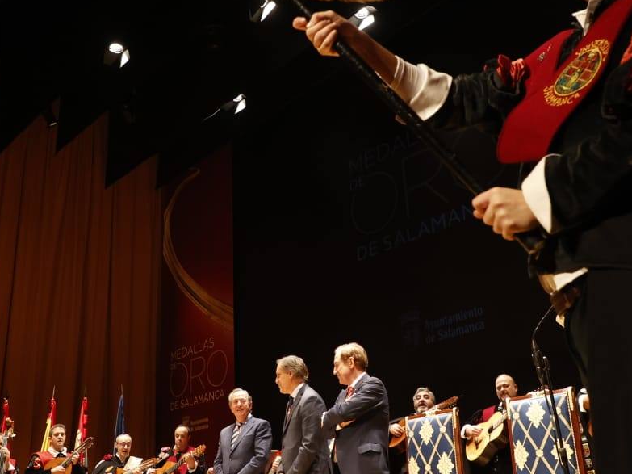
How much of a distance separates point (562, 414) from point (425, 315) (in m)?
3.21

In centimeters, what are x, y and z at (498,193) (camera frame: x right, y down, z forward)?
(26, -6, 110)

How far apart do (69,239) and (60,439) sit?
152 inches

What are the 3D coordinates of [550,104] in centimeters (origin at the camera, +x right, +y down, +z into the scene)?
(36, -21, 118)

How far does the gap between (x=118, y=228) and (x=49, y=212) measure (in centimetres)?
106

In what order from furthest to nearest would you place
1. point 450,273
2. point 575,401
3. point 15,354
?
point 15,354 > point 450,273 > point 575,401

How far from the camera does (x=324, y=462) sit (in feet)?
15.3

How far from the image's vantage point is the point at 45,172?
11.3m

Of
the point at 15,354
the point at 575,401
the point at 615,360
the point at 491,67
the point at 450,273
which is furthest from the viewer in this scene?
the point at 15,354

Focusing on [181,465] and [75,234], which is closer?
[181,465]

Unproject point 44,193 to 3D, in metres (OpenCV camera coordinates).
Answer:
(-3.96, -0.64, 11.15)

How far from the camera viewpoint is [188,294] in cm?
1125

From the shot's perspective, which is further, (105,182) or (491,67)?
(105,182)

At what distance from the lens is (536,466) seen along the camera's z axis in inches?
169

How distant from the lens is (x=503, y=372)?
260 inches

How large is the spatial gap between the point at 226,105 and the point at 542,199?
32.3 ft

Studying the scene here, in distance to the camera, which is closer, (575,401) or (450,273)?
(575,401)

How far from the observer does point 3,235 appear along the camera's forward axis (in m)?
10.6

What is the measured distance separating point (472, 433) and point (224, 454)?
6.19 ft

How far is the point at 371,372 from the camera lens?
312 inches

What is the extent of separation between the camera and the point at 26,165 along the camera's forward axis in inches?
437

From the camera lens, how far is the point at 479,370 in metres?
6.80

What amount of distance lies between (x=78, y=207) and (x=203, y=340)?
9.33ft
